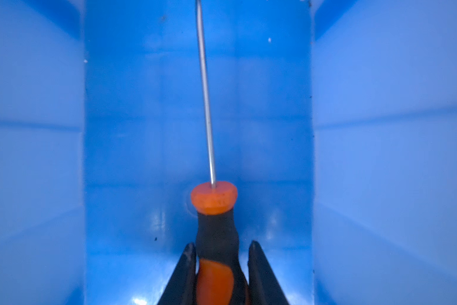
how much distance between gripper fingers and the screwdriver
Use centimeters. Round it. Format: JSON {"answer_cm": 3}
